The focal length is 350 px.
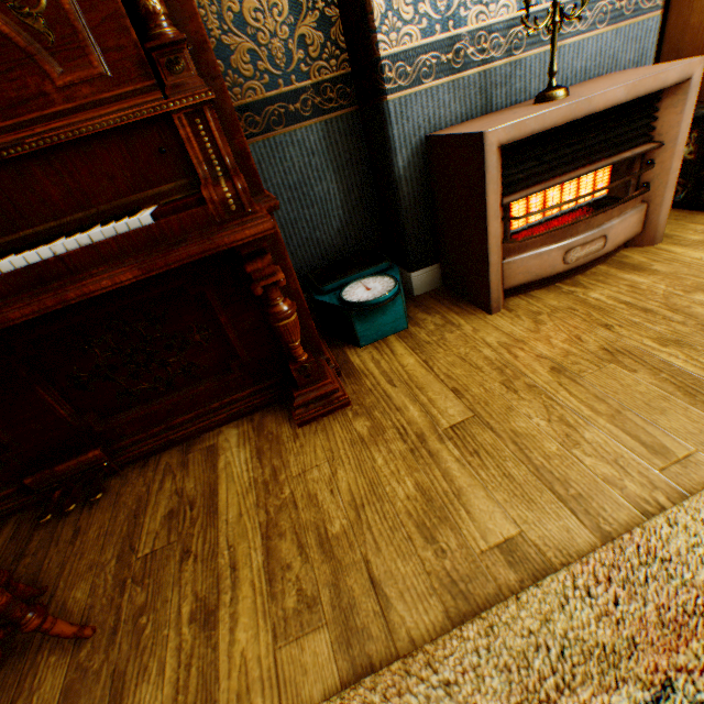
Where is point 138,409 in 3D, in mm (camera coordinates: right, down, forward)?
(-1006, 271, 1654)

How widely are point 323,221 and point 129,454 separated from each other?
1716 mm

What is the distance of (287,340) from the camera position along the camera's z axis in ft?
4.90

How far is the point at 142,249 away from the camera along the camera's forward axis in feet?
3.43

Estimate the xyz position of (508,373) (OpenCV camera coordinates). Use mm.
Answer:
(701, 96, 1573)

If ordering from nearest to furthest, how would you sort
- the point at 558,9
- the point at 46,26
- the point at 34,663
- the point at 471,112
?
1. the point at 46,26
2. the point at 34,663
3. the point at 558,9
4. the point at 471,112

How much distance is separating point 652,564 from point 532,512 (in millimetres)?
283

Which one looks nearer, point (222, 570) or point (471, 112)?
point (222, 570)

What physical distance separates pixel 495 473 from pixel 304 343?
101 centimetres

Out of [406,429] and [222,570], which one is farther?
[406,429]

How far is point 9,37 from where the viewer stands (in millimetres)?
958

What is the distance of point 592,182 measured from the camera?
1.98 metres

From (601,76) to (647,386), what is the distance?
1937mm

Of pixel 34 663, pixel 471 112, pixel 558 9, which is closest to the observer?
pixel 34 663

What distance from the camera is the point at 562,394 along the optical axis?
4.61ft

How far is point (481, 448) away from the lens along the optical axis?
4.27 ft

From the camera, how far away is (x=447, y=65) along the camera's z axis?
5.87 ft

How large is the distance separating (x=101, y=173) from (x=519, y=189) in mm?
1772

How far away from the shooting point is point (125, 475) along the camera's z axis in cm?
167

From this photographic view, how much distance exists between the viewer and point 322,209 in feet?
7.38

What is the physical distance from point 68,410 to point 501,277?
2196 mm

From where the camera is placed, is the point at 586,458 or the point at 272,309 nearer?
the point at 586,458

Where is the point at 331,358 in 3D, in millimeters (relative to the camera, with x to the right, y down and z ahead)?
(-110, 33, 1907)
